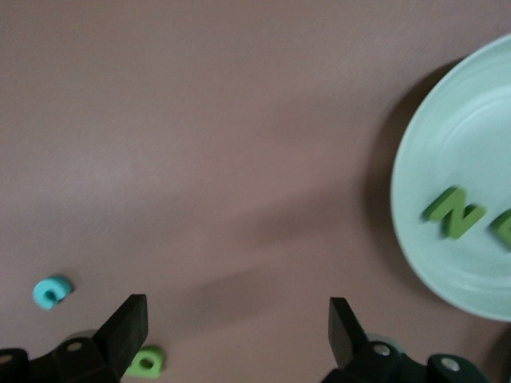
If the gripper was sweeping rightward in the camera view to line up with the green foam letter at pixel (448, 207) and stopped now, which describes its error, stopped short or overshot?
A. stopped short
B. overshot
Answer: A
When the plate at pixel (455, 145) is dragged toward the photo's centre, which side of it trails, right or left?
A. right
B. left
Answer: A
